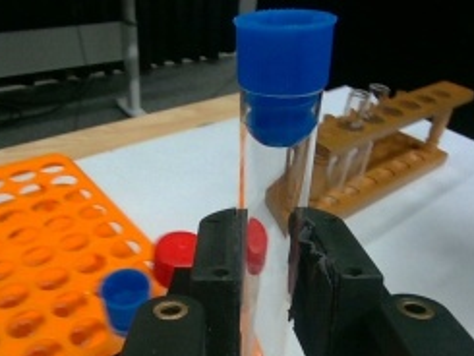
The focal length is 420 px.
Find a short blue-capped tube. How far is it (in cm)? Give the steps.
Pixel: (126, 285)
Opposite edges: (108, 318), (137, 272)
Size in the image = √((137 - 108)² + (318 - 272)²) = 54 px
True size ≈ 1.7 cm
Distance from the camera = focal length · true size / size in the image = 420 · 1.7 / 54 = 13.2 cm
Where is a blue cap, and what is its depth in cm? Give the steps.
Pixel: (283, 35)
Opposite edges: (238, 78), (327, 78)
Size in the image = 327 - 238 = 89 px
True size ≈ 1.2 cm
Distance from the camera = focal length · true size / size in the image = 420 · 1.2 / 89 = 5.7 cm
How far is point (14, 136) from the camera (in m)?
1.685
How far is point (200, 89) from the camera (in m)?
2.231
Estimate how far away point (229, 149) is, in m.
0.463
